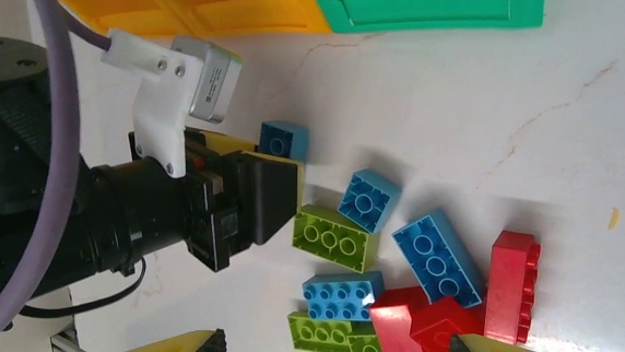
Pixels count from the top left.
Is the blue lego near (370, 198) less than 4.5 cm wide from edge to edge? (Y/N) Y
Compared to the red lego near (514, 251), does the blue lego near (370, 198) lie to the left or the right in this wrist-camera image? left
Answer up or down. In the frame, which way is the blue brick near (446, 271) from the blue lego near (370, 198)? down
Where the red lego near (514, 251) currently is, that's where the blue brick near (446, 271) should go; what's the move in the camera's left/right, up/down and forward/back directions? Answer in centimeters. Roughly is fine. 3 to the right, then 2 up, then 4 back
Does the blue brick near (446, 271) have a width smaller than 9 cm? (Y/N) Y
